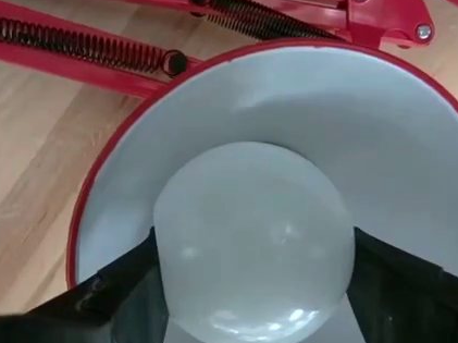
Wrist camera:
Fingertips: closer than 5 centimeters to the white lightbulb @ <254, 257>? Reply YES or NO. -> YES.
